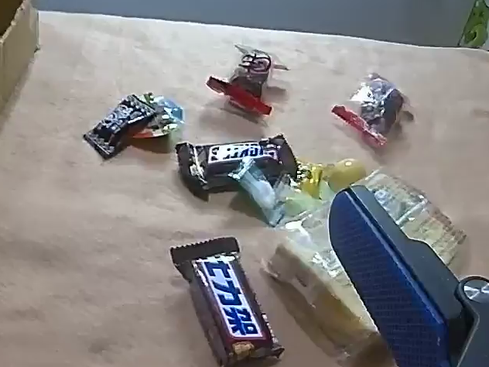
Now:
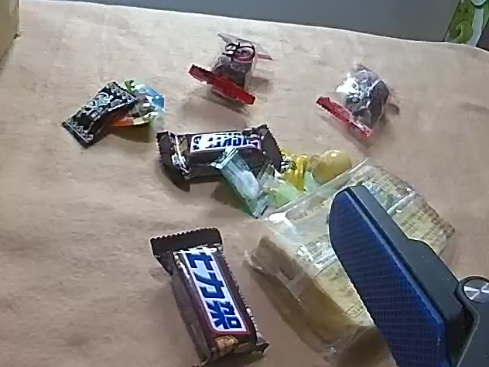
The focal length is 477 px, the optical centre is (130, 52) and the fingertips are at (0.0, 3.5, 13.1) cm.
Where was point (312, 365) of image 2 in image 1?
out of view
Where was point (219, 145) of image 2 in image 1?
[236, 156]
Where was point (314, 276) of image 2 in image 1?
[328, 282]
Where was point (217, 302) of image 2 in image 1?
[235, 309]
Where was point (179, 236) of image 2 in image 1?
[197, 245]
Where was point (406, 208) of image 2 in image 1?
[419, 215]
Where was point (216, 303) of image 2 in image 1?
[233, 310]
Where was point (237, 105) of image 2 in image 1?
[254, 116]
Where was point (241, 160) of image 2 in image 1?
[258, 170]
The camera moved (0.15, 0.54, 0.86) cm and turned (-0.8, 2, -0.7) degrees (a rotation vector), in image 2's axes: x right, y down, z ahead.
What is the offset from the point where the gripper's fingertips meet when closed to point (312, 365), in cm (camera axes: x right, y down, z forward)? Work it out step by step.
Match in image 1: out of view, so can't triangulate
Estimated depth ≈ 19.3 cm
Right of the camera ≈ 9.3 cm
Down from the camera ≈ 16.0 cm
From the fingertips = (right, down, depth) - fingertips = (9.3, 16.0, 19.3) - (0.0, 3.5, 13.1) = (9.3, 12.5, 6.2) cm
Is that point where the fingertips would close? no
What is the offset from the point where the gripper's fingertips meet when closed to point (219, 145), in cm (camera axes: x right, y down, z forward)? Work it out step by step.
Match in image 1: (236, 156)
Lens distortion: small
With the camera's turn undone = (236, 156) rotated by (0.8, -2, 0.7) degrees = (217, 150)
Parallax in y = 150 - 145 = 5 px, too small to triangulate
Estimated depth ≈ 30.4 cm
Right of the camera ≈ 5.8 cm
Down from the camera ≈ 6.1 cm
From the fingertips = (right, down, depth) - fingertips = (5.8, 6.1, 30.4) - (0.0, 3.5, 13.1) = (5.8, 2.6, 17.3) cm
Is that point where the fingertips would close? no
